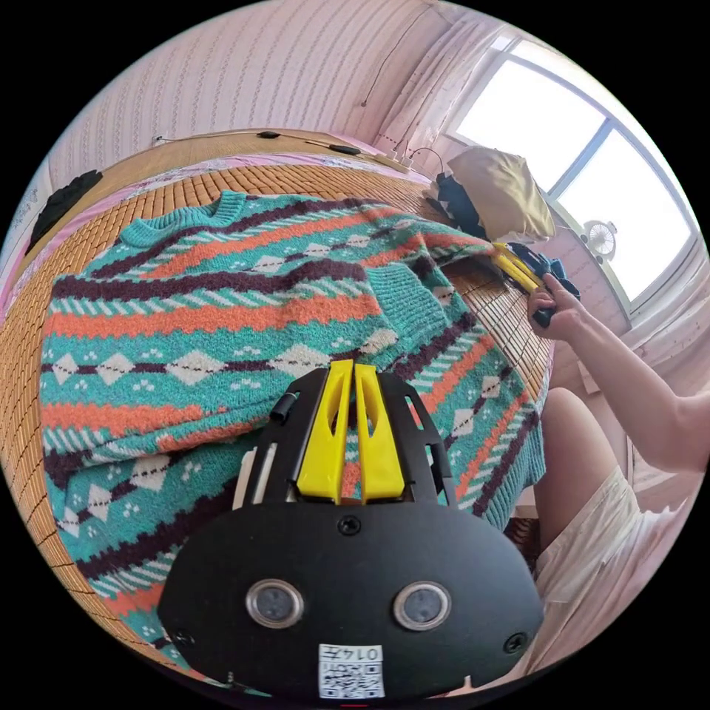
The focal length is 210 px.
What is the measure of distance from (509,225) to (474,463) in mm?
549

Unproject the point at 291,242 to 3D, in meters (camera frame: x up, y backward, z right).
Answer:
(0.176, -0.268, -0.099)

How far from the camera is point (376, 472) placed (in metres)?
0.066

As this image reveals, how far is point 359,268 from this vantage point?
0.242 m

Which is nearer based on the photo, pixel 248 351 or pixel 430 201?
pixel 248 351

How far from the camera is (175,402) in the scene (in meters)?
0.118

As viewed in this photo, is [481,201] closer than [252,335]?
No

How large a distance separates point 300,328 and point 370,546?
0.575 feet

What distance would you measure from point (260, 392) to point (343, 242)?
0.265 metres

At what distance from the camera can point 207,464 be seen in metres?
0.117

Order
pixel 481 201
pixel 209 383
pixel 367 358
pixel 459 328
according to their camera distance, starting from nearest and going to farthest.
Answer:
pixel 209 383, pixel 367 358, pixel 459 328, pixel 481 201

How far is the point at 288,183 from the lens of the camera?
0.386 m

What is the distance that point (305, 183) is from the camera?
41.2 centimetres

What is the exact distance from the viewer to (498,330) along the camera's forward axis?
1.248ft

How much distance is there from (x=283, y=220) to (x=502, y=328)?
1.575ft

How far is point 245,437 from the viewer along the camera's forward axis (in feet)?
0.454

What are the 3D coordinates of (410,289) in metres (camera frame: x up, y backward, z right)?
(0.095, -0.258, 0.067)
